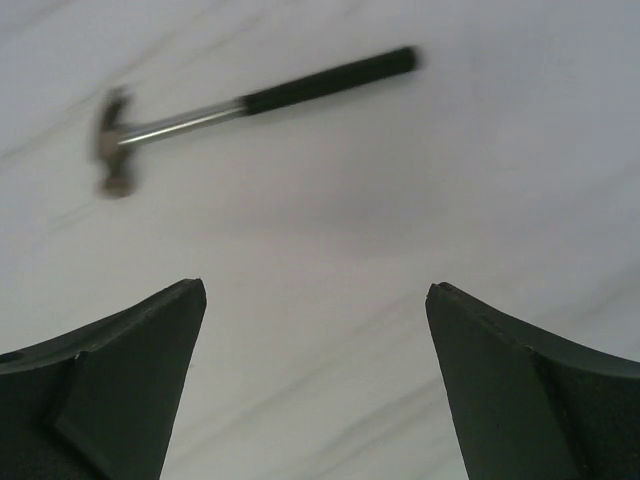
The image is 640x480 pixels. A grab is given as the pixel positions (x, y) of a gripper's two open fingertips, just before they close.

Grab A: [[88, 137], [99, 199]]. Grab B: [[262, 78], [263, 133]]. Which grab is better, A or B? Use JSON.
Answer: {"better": "B", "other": "slips"}

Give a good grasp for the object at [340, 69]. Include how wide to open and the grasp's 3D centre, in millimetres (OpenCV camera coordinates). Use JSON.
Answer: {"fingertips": [[249, 86], [258, 129]], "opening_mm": 37, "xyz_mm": [-51, -100, 289]}

